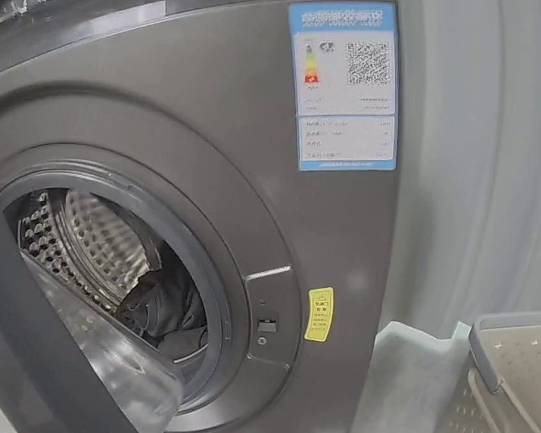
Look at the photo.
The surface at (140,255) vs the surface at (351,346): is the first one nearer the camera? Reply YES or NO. NO
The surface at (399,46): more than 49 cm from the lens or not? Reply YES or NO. NO
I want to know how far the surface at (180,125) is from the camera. Approximately 23.8 cm
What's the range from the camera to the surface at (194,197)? Approximately 26.1 cm
